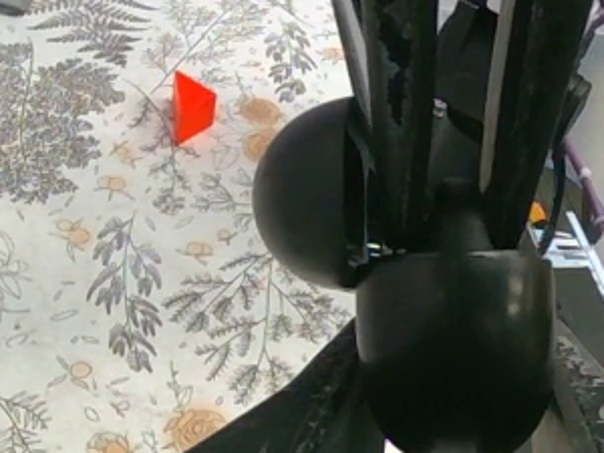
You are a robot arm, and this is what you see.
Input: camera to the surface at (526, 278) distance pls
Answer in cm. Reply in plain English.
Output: The distance from the camera to the surface at (526, 278) is 9.7 centimetres.
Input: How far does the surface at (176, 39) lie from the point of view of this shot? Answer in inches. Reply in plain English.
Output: The distance between the lens and the surface at (176, 39) is 25.6 inches.
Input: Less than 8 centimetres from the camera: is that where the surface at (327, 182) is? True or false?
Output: false
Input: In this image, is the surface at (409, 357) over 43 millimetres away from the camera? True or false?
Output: true
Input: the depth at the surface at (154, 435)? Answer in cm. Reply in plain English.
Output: The depth of the surface at (154, 435) is 41.0 centimetres.
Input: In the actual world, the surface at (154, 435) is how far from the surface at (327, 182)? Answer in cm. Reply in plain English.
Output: The direct distance between the surface at (154, 435) and the surface at (327, 182) works out to 32.9 centimetres.
